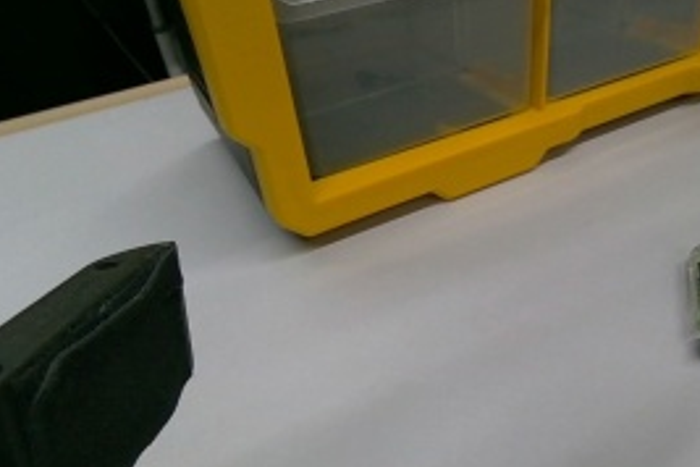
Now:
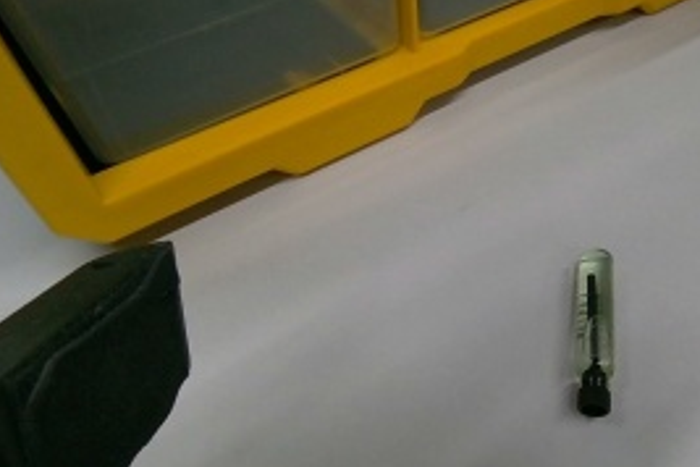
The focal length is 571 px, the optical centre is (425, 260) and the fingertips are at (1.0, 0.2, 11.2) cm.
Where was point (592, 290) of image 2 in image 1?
out of view
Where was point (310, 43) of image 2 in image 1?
[454, 105]
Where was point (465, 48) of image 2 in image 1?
[580, 109]
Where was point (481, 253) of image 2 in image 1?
[604, 252]
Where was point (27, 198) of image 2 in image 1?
[271, 190]
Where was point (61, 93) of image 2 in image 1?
[303, 122]
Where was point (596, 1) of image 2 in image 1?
[682, 80]
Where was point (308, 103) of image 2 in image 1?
[459, 143]
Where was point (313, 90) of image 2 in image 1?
[462, 135]
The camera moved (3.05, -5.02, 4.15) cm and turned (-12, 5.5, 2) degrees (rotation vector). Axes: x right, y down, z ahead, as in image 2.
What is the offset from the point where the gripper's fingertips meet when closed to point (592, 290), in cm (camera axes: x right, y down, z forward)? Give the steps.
Match in image 1: out of view, so can't triangulate
Depth by eye: about 16.4 cm
Right of the camera = (x - centre x) * depth / focal length = (592 - 425) * 16.4 / 571 = 4.8 cm
Down from the camera = (y - centre y) * depth / focal length = (290 - 260) * 16.4 / 571 = 0.9 cm
Offset = (right, down, depth) - fingertips = (4.8, 0.9, 16.4) - (1.0, 0.2, 11.2) = (3.8, 0.7, 5.2) cm
Would the fingertips close on that exact spot? no
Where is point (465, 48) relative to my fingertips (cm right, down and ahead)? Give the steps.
Match in image 1: (580, 109)
Lens distortion: small
With the camera's turn undone = (580, 109) rotated by (12, -5.5, -2) degrees = (525, -29)
Disparity in y = -29 - 48 = -77 px
Pixels from centre = -29 - 260 = -289 px
Depth = (focal length * move down - pixels from centre * move ahead) / disparity = (571 * (-5.02) - (-289) * 4.15) / (-77) = (-2866.42 - (-1199.35)) / (-77) = -1667.07 / (-77) = 21.7 cm
Right of the camera = (x - centre x) * depth / focal length = (465 - 425) * 21.7 / 571 = 1.5 cm
Down from the camera = (y - centre y) * depth / focal length = (48 - 260) * 21.7 / 571 = -8.1 cm
Offset = (right, down, depth) - fingertips = (1.5, -8.1, 21.7) - (1.0, 0.2, 11.2) = (0.5, -8.3, 10.5) cm
Would the fingertips close on that exact spot? no
